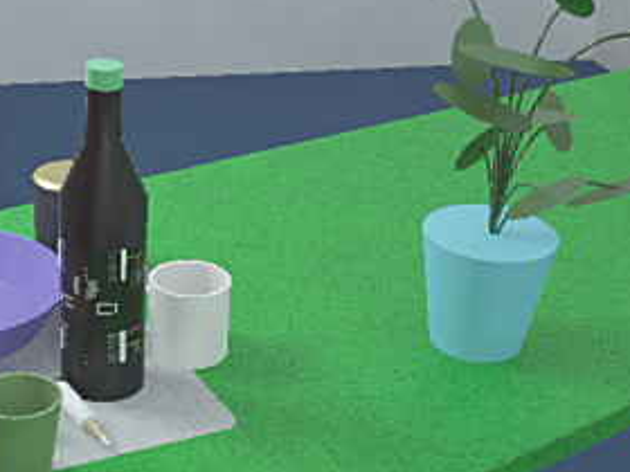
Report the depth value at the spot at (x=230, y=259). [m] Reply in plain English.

I'd say 1.53 m.

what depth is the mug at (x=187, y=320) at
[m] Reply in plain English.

Looks like 1.28 m.

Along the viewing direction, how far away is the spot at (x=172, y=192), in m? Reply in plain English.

Maybe 1.68 m.

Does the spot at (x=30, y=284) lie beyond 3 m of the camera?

no

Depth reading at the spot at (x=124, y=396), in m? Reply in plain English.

About 1.25 m from the camera.

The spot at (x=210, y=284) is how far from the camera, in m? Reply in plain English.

It's about 1.34 m away.

